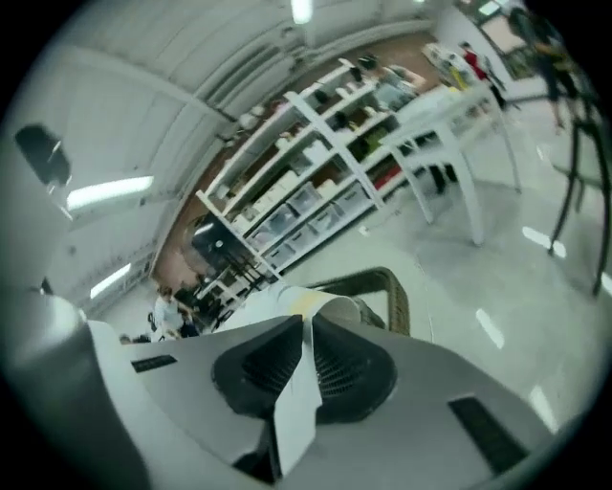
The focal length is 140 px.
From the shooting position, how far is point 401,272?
96.0cm

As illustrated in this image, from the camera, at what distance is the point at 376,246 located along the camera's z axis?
138.7 cm

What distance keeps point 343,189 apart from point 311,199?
481mm

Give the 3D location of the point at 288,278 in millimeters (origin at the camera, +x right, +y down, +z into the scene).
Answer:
(-298, 546, 2246)

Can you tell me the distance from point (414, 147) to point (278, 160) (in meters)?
1.96

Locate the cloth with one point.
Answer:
[332,306]

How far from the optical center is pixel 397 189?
1.92 metres

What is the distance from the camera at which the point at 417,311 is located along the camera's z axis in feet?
2.22

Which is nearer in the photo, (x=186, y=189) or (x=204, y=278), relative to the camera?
(x=186, y=189)

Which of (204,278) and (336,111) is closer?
(336,111)

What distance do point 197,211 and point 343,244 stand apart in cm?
304.6

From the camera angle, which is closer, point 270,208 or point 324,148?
point 324,148

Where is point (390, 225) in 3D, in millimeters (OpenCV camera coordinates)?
(917, -201, 1456)

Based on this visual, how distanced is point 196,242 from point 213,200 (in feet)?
3.02

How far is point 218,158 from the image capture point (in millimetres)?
2261

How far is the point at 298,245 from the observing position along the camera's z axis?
2.20 m

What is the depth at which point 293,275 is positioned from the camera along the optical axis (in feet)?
7.25

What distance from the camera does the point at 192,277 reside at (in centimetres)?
331.7
